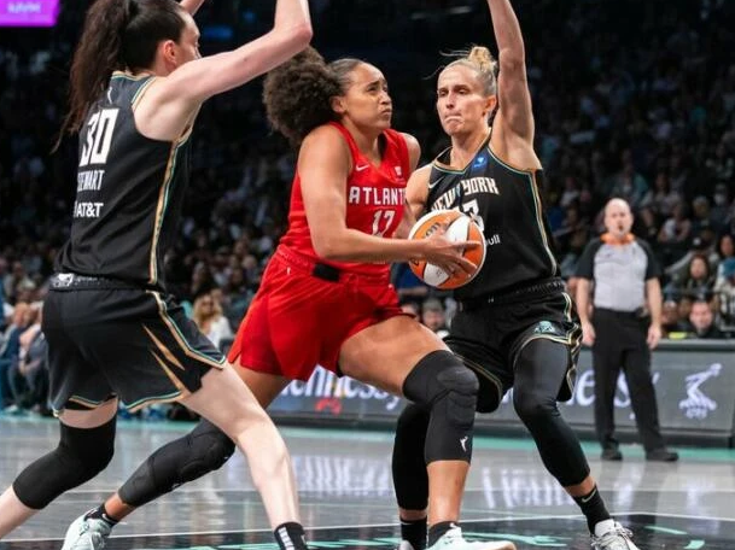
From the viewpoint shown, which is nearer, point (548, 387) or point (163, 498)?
point (548, 387)

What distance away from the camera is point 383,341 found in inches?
229

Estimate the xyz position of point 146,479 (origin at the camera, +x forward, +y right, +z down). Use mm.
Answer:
(5907, -851, 788)

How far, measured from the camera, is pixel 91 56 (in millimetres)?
5481

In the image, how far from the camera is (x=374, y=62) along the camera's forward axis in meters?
30.5

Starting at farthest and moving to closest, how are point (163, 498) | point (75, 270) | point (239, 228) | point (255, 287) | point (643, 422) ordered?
point (239, 228) → point (255, 287) → point (643, 422) → point (163, 498) → point (75, 270)

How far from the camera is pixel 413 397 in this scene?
5649 millimetres

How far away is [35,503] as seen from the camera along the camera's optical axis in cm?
562

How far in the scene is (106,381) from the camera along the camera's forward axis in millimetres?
5376

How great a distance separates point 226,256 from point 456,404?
18.3 meters

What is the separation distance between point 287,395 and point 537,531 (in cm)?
1067

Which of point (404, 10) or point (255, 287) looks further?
point (404, 10)

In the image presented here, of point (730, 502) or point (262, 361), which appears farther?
point (730, 502)

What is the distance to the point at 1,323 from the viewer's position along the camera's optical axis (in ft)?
67.1

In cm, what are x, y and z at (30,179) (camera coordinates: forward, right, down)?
(2978, -656, -187)

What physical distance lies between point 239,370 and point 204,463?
386 mm

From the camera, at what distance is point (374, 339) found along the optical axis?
582 centimetres

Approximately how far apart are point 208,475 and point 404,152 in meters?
5.69

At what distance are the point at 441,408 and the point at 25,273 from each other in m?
20.3

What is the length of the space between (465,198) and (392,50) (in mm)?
24422

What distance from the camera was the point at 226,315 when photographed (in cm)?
1960

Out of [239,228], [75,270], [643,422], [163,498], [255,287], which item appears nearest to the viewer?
[75,270]

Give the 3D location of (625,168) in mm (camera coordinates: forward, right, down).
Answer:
(22078, 3729, -1542)
